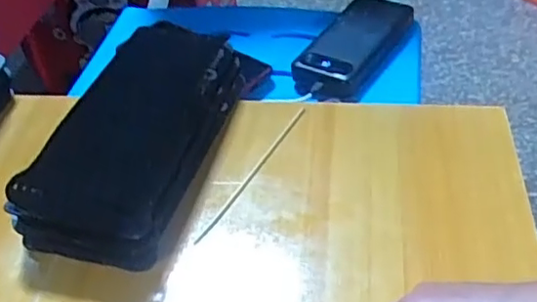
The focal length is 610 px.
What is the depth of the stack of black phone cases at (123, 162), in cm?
43.6
